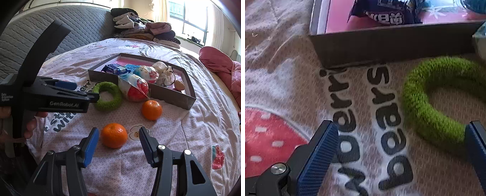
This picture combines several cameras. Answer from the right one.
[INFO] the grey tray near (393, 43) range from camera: 155 mm.
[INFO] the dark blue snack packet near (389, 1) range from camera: 161 mm.
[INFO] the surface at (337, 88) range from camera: 165 mm.
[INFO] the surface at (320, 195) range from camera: 125 mm.
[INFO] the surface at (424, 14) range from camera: 188 mm.
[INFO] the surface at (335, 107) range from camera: 156 mm.
